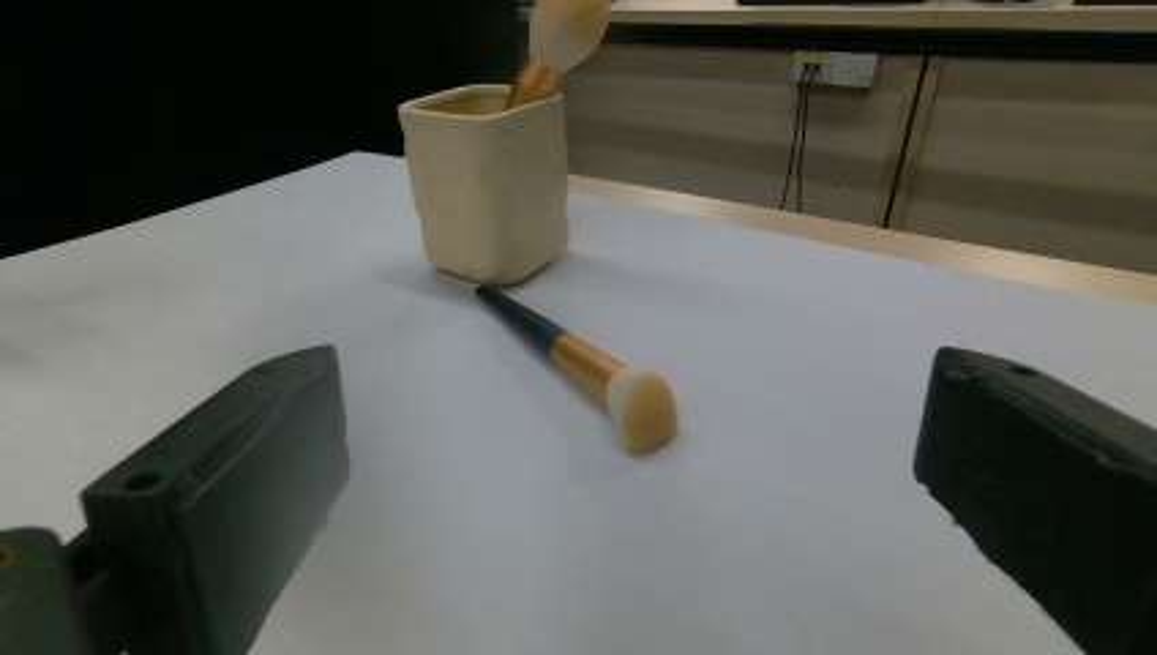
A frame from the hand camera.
teleop here, will the cream square cup at pixel column 484, row 151 fit between the pads at 2 inches open? Reply YES or NO.
NO
If you measured straight from the large makeup brush at pixel column 631, row 388 to the cream square cup at pixel column 484, row 151 with a ruler, what would you get? No need to be exact.
around 6 inches
Which object, the cream square cup at pixel column 484, row 151 or the large makeup brush at pixel column 631, row 388, has more distance to the camera?
the cream square cup
